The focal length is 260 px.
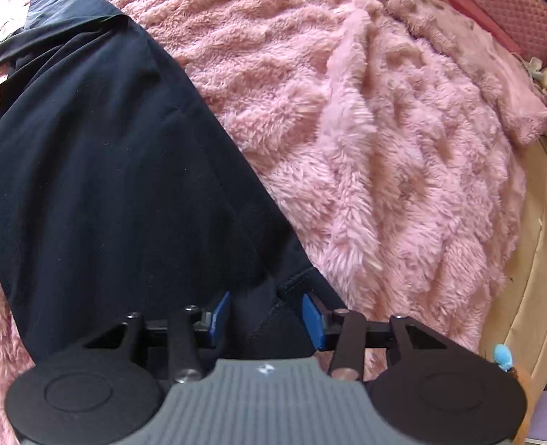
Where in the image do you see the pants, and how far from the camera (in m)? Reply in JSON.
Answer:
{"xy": [91, 180], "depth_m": 0.169}

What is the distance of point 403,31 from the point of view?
1.187 ft

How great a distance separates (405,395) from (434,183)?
0.236 metres

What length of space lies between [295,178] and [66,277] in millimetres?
179

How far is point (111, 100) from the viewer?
193 millimetres

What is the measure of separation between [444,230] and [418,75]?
0.239 m

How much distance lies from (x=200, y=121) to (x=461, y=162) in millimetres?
284

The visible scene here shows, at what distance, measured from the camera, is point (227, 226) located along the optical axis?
0.174m

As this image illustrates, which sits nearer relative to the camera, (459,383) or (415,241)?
(459,383)

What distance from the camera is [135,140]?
18.5 cm

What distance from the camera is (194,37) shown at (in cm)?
24.8

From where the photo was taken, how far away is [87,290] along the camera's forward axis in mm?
141

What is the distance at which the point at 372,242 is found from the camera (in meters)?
0.173

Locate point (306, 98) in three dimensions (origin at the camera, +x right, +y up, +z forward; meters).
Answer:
(0.030, 0.113, 0.226)

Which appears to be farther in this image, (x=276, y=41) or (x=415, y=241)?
(x=276, y=41)

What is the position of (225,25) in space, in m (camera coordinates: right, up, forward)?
(-0.057, 0.241, 0.259)

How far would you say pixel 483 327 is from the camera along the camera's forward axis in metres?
0.209

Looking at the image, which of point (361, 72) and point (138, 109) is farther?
point (361, 72)
